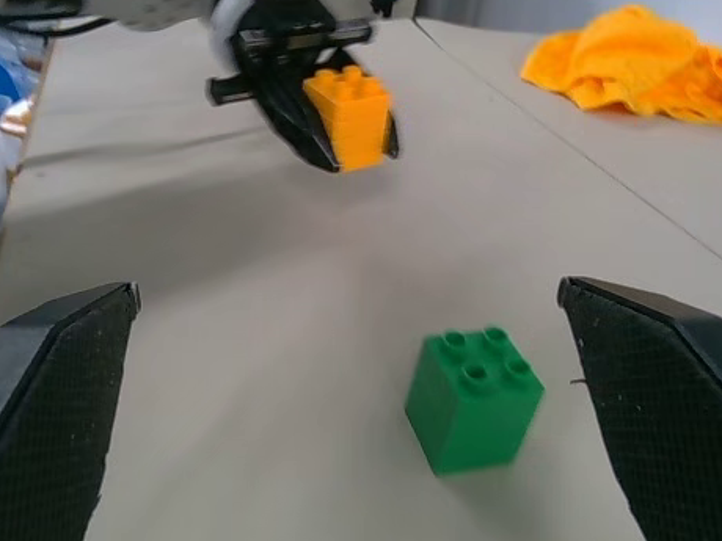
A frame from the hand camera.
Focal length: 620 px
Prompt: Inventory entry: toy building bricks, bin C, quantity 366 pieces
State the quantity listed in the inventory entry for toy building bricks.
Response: 366 pieces

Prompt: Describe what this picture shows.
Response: A green studded block stands on a pale tabletop between two dark gripper fingers, while another black gripper holds a yellow-orange block near a crumpled orange-yellow cloth.

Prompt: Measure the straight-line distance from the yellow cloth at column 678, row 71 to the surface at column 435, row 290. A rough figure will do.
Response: 0.46 m

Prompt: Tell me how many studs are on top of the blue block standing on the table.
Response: The block standing on the table is green, not blue, and it has four studs on top.

